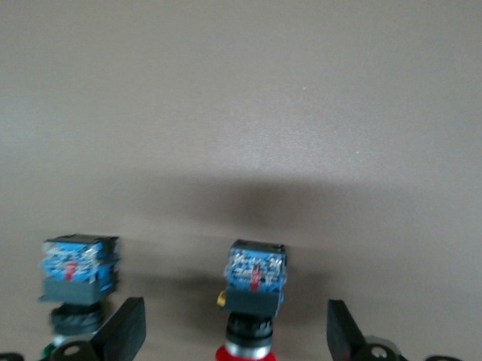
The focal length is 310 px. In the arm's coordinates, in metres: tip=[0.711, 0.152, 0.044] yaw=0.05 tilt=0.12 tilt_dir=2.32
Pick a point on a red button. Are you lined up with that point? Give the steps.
Red button: pixel (253, 302)
Spot straight below the gripper: (243, 293)
Gap right in the image ≈ 0.006 m
Gap up in the image ≈ -0.006 m
Image right, in the arm's axes = (cos(yaw), sin(yaw)) = (cos(0.05), sin(0.05)) = (0.999, 0.050)
Image up, in the arm's axes = (-sin(yaw), cos(yaw)) = (-0.050, 0.999)
Move = gap right × image right + gap up × image up = 0.006 × (0.999, 0.050) + (-0.006) × (-0.050, 0.999) = (0.006, -0.006) m
New position = tip + move = (0.711, 0.152) + (0.006, -0.006) = (0.717, 0.146) m
Distance to move = √(0.006² + (-0.006)²) = 0.008 m
Lined up (within 0.02 m)? 0.008 < 0.02, so yes
